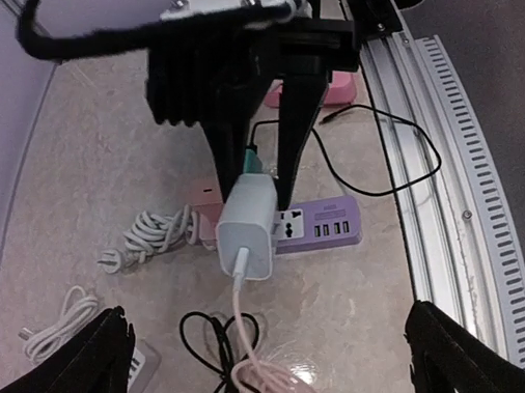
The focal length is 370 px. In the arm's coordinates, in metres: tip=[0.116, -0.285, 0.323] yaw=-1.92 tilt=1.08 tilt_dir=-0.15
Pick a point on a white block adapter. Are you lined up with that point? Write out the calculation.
White block adapter: pixel (248, 213)
Where the gripper would land if lowered straight down: (370, 345)
Offset right in the image ≈ -0.029 m
Offset up in the image ≈ 0.062 m
Image right, in the arm's axes = (cos(yaw), sin(yaw)) = (cos(-1.92), sin(-1.92)) = (-0.342, -0.940)
Image up, in the arm's axes = (-sin(yaw), cos(yaw)) = (0.940, -0.342)
Move = offset right × image right + offset up × image up = -0.029 × (-0.342, -0.940) + 0.062 × (0.940, -0.342) = (0.068, 0.006) m
New position = tip + move = (0.116, -0.285) + (0.068, 0.006) = (0.184, -0.279) m
Distance to move = √(0.068² + 0.006²) = 0.068 m
Lined up (within 0.02 m)? 0.068 ≥ 0.02, so no
